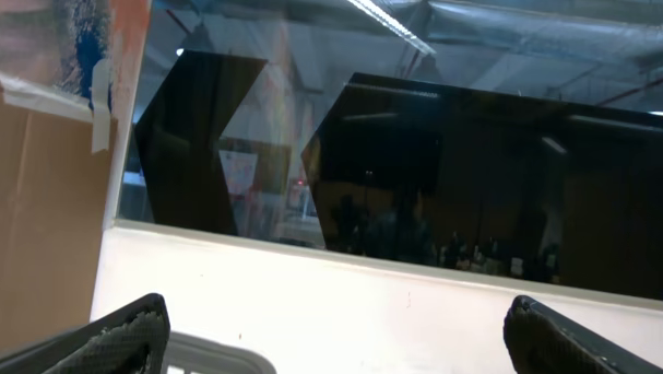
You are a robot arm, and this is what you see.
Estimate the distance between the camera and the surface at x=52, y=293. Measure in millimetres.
682 millimeters

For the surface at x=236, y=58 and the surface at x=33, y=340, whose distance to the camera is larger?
The surface at x=236, y=58

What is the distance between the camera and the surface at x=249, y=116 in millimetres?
840 millimeters

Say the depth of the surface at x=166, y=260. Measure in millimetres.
797 millimeters

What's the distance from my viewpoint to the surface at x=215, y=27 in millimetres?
843 millimeters

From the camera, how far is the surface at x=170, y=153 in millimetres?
848 millimeters

